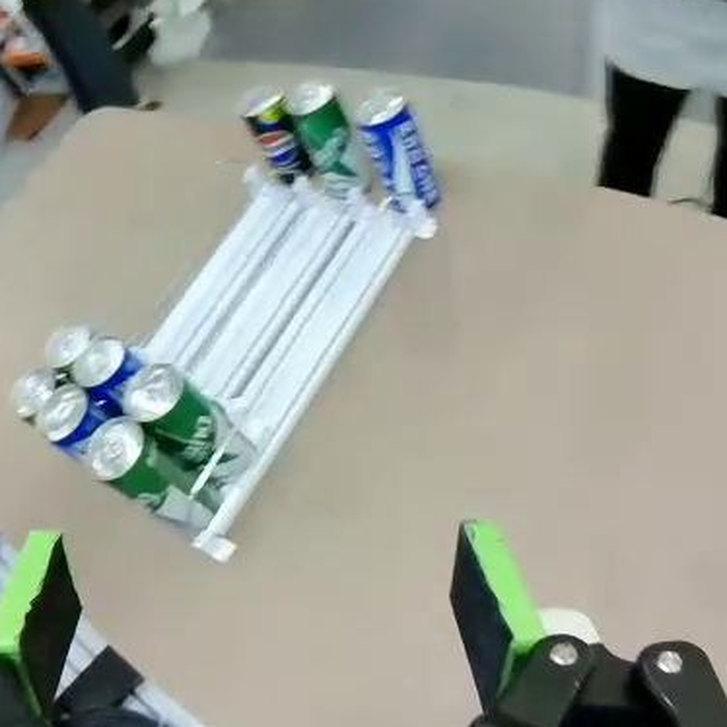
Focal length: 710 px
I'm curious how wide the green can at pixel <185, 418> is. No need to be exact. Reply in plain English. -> Just about 53 mm.
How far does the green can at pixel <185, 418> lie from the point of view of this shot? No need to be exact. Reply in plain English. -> I'd estimate 537 mm.
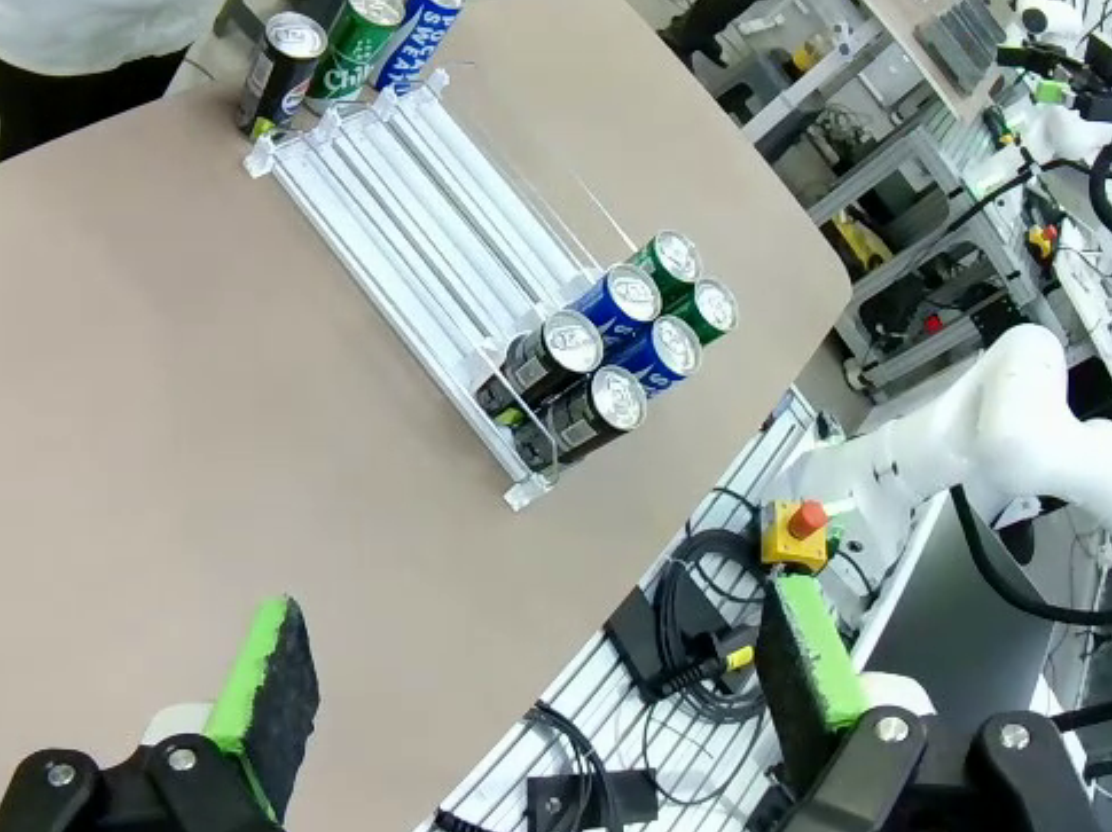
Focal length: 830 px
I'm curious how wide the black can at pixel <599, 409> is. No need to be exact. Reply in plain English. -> Just about 49 mm.
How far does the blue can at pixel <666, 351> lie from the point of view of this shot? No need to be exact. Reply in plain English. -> I'd estimate 633 mm.
